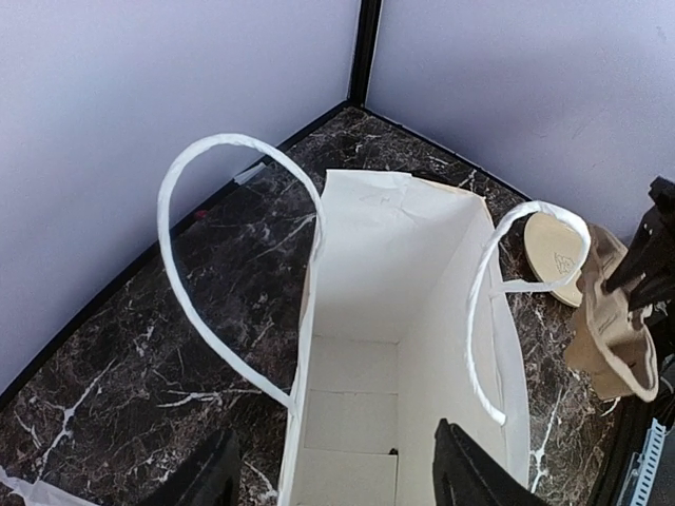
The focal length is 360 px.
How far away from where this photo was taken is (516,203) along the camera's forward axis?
1.994 feet

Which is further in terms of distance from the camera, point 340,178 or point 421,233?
point 421,233

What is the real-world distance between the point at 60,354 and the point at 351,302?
40.2 centimetres

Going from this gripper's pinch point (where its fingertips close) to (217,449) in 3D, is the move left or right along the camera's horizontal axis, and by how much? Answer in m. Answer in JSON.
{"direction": "left", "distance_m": 0.032}

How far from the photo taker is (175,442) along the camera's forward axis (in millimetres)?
352

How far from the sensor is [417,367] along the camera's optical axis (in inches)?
13.88

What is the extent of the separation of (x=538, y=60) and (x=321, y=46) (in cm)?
39.4

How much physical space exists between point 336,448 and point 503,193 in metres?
0.52

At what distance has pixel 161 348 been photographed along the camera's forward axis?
1.358 feet

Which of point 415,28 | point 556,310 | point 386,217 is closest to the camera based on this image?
point 386,217

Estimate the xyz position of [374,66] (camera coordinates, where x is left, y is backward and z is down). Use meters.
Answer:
(-0.101, -0.714, -0.410)

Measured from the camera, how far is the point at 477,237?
0.772ft

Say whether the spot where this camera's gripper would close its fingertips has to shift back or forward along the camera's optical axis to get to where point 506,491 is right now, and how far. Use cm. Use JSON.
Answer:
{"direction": "back", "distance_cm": 3.6}

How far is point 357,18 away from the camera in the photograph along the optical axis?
0.62m

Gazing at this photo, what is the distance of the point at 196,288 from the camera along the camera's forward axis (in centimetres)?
46.7

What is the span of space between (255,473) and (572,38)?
2.527ft

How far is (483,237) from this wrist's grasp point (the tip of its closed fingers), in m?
0.18

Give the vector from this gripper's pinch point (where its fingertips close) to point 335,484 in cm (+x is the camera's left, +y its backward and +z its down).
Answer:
(-0.5, -25.0, 19.7)

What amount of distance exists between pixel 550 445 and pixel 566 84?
1.871 feet

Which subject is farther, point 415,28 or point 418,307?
point 415,28

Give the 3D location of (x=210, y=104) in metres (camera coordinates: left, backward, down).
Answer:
(0.169, -0.468, -0.214)

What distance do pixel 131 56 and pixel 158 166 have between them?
0.538ft

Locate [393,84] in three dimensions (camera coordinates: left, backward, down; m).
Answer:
(-0.141, -0.717, -0.368)

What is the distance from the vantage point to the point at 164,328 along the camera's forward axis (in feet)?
1.41

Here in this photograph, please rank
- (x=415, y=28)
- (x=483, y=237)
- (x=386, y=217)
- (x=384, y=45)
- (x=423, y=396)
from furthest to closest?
1. (x=384, y=45)
2. (x=415, y=28)
3. (x=423, y=396)
4. (x=386, y=217)
5. (x=483, y=237)

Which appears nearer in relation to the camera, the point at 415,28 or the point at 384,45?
the point at 415,28

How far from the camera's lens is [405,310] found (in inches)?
14.49
